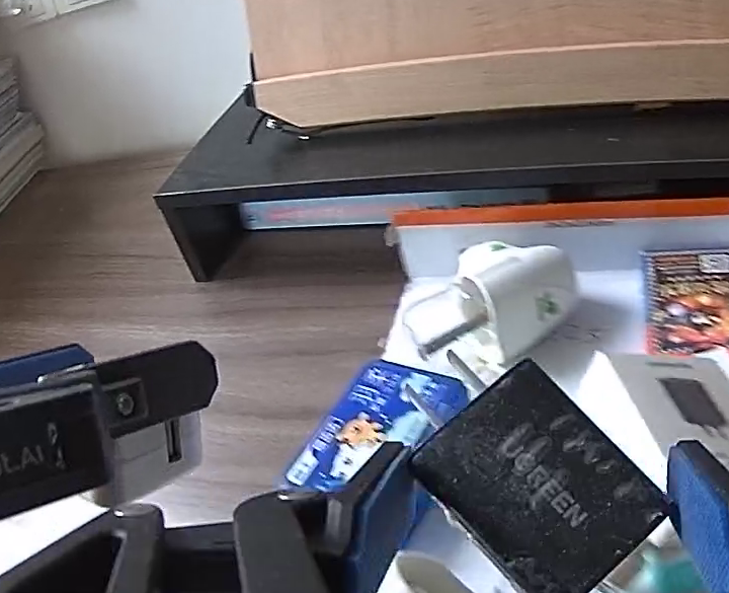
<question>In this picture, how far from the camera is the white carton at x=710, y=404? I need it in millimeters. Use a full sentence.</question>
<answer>The white carton at x=710, y=404 has a depth from the camera of 259 mm.</answer>
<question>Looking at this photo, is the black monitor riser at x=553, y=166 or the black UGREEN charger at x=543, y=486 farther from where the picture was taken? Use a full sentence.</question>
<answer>Of the black monitor riser at x=553, y=166 and the black UGREEN charger at x=543, y=486, the more distant from the viewpoint is the black monitor riser.</answer>
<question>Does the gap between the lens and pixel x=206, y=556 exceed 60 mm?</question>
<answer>Yes.</answer>
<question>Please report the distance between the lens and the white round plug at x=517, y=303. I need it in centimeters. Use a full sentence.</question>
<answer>In this image, the depth of the white round plug at x=517, y=303 is roughly 36.9 cm.</answer>
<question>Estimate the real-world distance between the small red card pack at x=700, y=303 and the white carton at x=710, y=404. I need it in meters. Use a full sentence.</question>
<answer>In the real scene, the small red card pack at x=700, y=303 and the white carton at x=710, y=404 are separated by 0.115 m, point to point.</answer>
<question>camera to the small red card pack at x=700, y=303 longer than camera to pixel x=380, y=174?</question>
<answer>No.</answer>
